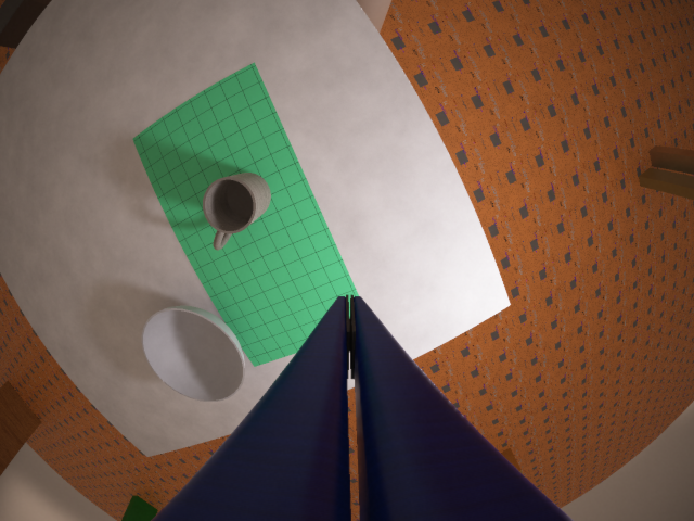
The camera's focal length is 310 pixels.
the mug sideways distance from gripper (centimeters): 15.2 to the left
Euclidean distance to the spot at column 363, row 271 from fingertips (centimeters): 34.2
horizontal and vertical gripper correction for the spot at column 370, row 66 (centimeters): 3.4 to the right, 17.6 up
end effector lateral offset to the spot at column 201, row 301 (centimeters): 23.0 to the left
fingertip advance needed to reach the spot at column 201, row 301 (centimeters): 31.8
